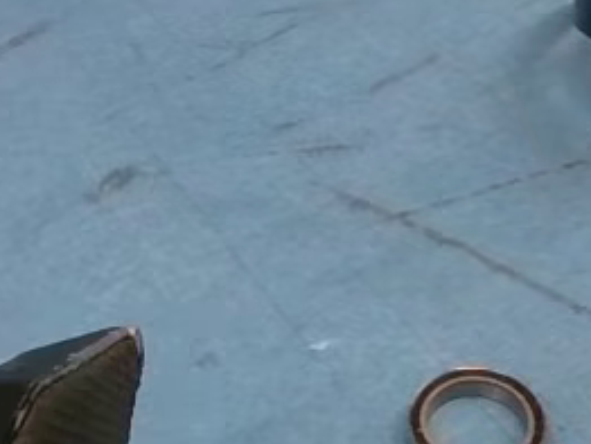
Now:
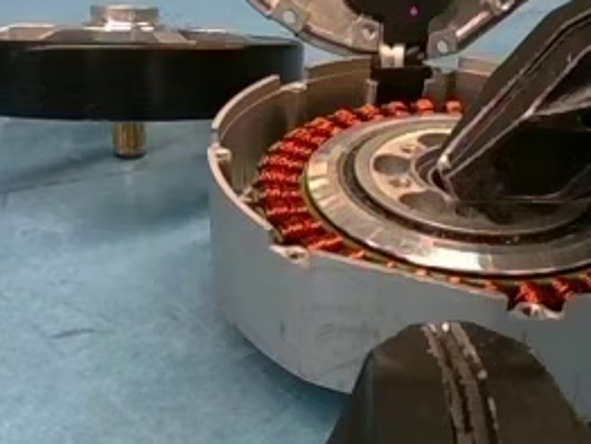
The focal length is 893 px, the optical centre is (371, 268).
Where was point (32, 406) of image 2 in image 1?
out of view
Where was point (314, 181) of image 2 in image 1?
out of view
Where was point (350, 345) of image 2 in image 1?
out of view
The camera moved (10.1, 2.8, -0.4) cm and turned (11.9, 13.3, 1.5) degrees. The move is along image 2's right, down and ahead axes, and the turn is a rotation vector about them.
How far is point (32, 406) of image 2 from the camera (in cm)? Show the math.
Same point in image 1: out of view, so can't triangulate
Estimated depth ≈ 14.5 cm
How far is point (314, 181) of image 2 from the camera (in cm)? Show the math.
Same point in image 1: out of view, so can't triangulate
Estimated depth ≈ 15.9 cm
